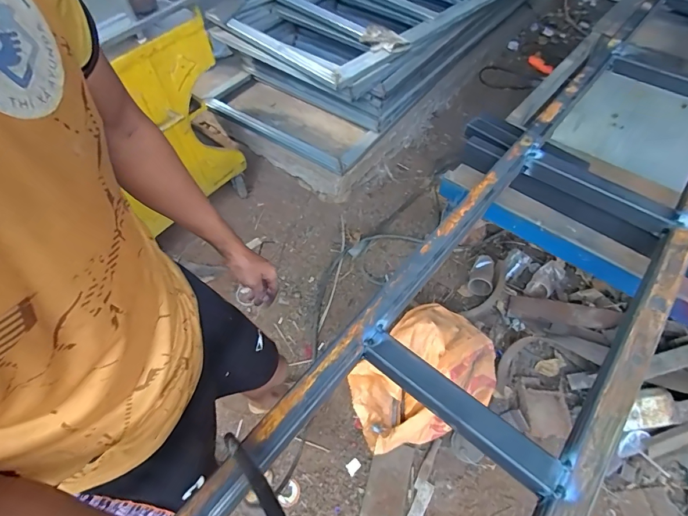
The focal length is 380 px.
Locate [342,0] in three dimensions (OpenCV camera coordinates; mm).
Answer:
(-8, -1411, 2100)

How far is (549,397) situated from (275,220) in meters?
1.28

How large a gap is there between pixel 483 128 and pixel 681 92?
1.692 ft

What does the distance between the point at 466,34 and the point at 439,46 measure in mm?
223

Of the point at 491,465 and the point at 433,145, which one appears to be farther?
the point at 433,145

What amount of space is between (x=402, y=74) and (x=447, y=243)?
56.36 inches

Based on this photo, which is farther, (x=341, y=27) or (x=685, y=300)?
(x=341, y=27)

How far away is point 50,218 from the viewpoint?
228 millimetres

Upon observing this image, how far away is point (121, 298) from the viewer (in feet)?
1.01

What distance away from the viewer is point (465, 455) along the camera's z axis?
1.21 meters

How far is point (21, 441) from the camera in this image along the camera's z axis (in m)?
0.32

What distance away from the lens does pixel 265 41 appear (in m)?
1.68

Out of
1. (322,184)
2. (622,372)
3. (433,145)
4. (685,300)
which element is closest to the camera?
(622,372)

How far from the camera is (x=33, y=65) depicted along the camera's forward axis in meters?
0.22

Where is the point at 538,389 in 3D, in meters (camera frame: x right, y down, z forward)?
(0.658, 0.444, 1.294)

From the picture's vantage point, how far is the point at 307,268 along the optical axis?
1.62 m

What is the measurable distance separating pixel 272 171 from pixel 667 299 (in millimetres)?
1632

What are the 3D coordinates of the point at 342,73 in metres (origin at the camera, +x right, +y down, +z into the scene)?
(-0.006, -0.742, 1.542)

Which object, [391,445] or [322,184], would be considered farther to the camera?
[322,184]

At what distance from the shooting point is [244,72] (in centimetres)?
199.5

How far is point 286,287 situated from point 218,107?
0.95 metres

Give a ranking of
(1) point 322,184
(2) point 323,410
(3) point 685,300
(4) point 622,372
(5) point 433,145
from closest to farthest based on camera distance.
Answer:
(4) point 622,372 < (3) point 685,300 < (2) point 323,410 < (1) point 322,184 < (5) point 433,145

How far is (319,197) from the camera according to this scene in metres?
1.81
